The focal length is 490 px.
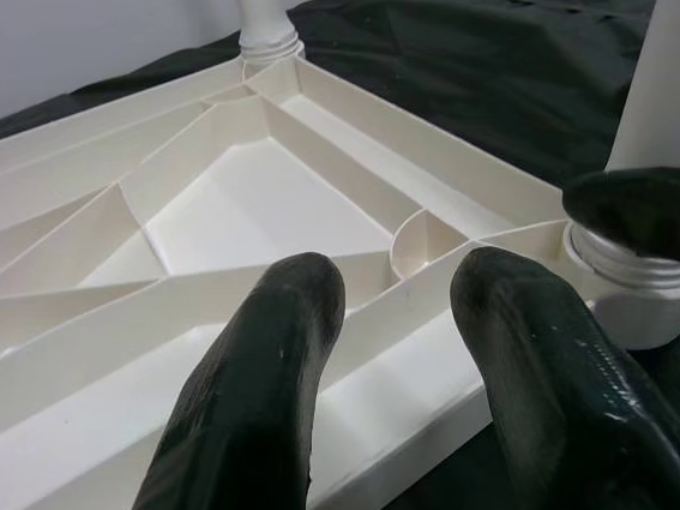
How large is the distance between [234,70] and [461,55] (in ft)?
0.557

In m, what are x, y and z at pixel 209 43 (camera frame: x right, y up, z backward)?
(-0.125, 0.203, -0.471)

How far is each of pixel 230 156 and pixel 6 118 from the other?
22.8cm

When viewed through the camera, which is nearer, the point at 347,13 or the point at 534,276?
the point at 534,276

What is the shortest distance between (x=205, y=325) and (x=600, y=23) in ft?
1.247

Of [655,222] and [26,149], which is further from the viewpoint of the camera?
[26,149]

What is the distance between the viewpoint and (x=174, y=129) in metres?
0.301

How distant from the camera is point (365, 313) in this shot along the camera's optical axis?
161 millimetres

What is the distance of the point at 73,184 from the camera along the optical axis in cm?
27.8

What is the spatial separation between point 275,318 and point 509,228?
170 mm

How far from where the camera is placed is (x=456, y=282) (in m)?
0.097

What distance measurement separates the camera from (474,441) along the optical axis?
0.517ft

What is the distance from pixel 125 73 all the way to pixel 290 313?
0.476 metres

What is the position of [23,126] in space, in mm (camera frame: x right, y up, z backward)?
(-235, 96, -369)

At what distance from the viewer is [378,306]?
0.533ft

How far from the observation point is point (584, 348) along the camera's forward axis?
6.0cm

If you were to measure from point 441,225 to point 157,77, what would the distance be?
1.023ft

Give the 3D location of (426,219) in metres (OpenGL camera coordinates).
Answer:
(0.037, 0.015, -0.206)

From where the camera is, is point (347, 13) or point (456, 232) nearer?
point (456, 232)

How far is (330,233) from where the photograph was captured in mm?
233

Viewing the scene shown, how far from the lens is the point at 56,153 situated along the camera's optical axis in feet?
0.921

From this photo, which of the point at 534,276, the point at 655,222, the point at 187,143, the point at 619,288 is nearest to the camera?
the point at 534,276

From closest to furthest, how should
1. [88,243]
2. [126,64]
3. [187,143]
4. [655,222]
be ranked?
[655,222]
[88,243]
[187,143]
[126,64]
